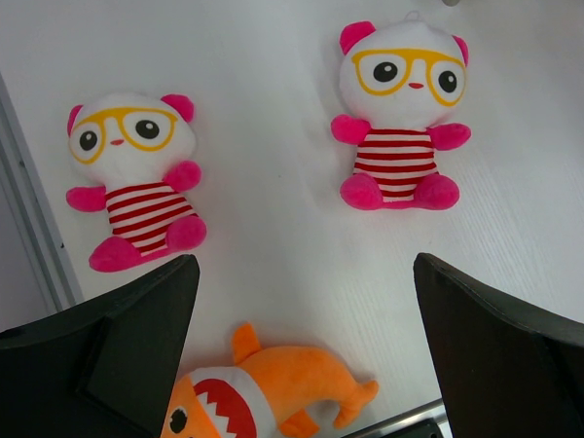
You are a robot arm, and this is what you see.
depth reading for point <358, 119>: 15.4 inches
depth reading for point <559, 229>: 16.5 inches
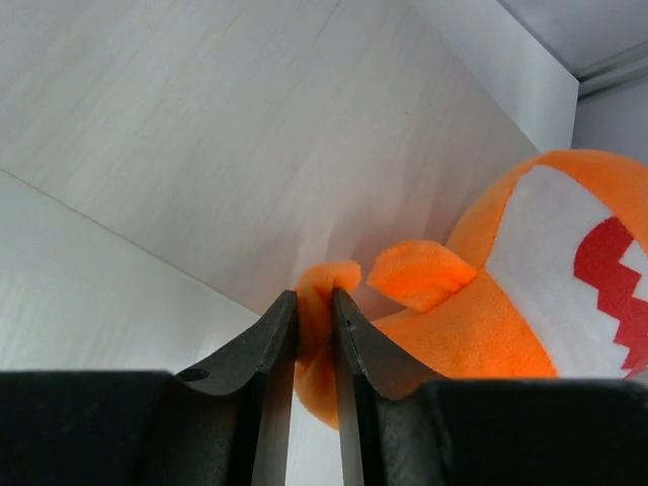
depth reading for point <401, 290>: 6.7 inches
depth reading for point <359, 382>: 2.7 inches
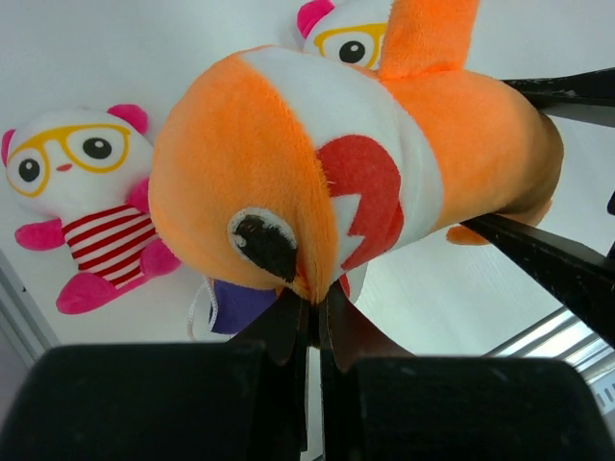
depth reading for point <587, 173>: 16.7 inches
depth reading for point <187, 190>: 3.8 inches
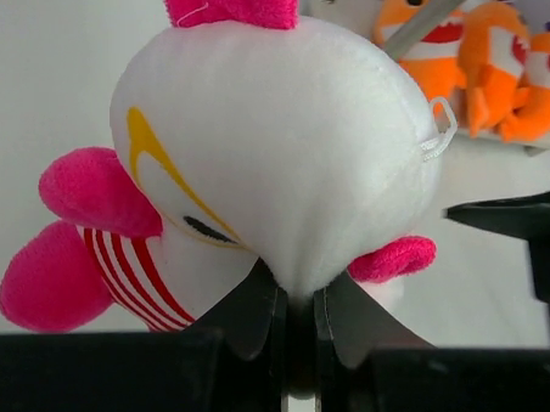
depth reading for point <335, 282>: 4.1 inches
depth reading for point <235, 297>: 3.8 inches
